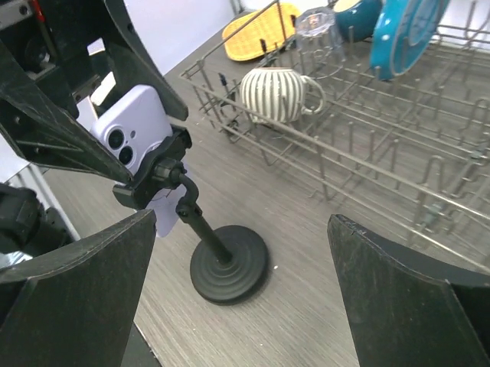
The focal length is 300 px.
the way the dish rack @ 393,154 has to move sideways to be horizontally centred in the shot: left.
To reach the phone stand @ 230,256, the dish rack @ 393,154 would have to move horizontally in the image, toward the left.
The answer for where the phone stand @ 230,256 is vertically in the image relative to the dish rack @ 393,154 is down.
